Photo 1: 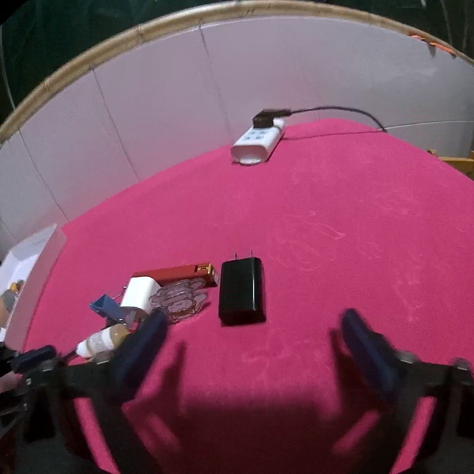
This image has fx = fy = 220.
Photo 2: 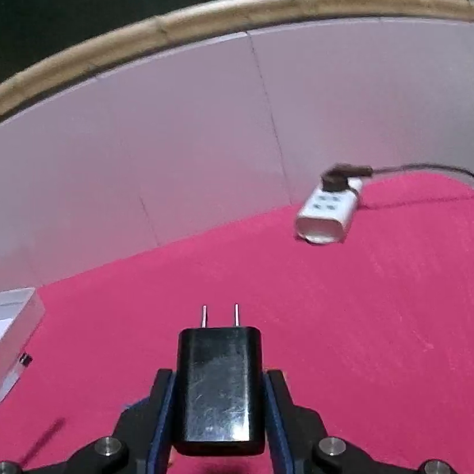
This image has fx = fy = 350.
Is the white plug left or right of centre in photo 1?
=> left
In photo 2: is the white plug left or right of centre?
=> right
